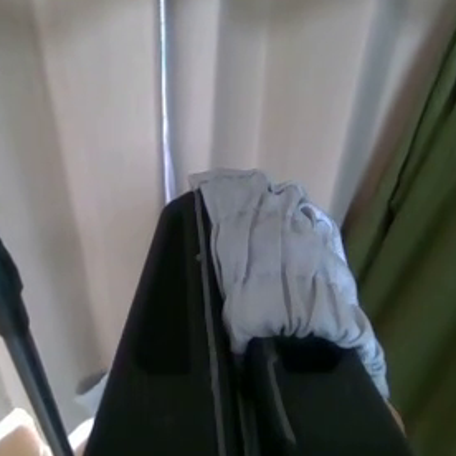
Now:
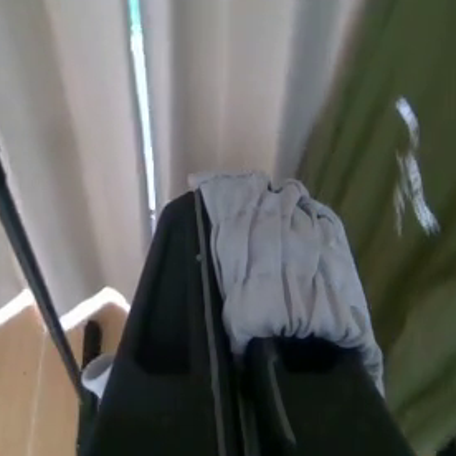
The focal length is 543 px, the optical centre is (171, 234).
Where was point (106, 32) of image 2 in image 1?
[125, 120]
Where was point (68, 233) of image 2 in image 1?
[69, 342]
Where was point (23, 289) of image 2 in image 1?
[14, 409]
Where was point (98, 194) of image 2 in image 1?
[105, 296]
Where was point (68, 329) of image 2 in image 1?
[75, 446]
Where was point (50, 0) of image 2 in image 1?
[59, 88]
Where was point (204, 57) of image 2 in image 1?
[234, 141]
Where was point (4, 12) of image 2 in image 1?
[4, 104]
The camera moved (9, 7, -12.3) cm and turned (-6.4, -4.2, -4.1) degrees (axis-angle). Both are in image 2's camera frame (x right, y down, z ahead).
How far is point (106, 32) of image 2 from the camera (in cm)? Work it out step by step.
In image 1: (125, 120)
Lens distortion: small
With the camera's turn undone = (125, 120) rotated by (6.4, 4.2, 4.1) degrees = (175, 54)
Parallax in x = 175 - 106 = 69 px
Pixels from centre = 175 - 171 = 4 px
Depth = (focal length * move right - pixels from centre * move ahead) / parallax = (543 * 9 - 4 * (-12.3)) / 69 = (4887 - (-49.2)) / 69 = 4936.2 / 69 = 71.5 cm
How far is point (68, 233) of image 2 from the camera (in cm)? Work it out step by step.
In image 1: (69, 342)
Lens distortion: small
With the camera's turn undone = (69, 342) rotated by (6.4, 4.2, 4.1) degrees = (106, 273)
Parallax in y = 273 - 233 = 40 px
Pixels from centre = 273 - 234 = 39 px
Depth = (focal length * move down - pixels from centre * move ahead) / parallax = (543 * 7 - 39 * (-12.3)) / 40 = (3801 - (-479.7)) / 40 = 4280.7 / 40 = 107.0 cm
